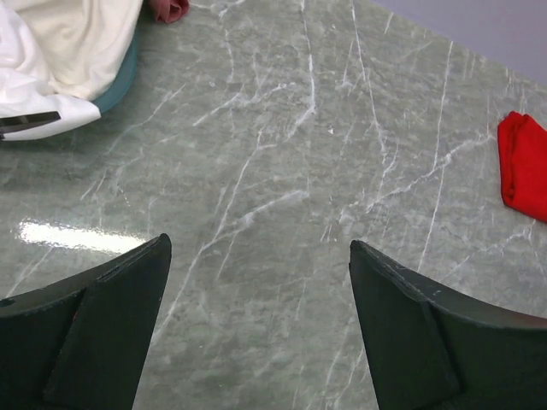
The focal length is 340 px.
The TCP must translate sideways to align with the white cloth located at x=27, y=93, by 7 inches left.
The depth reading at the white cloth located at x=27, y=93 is 10 inches.
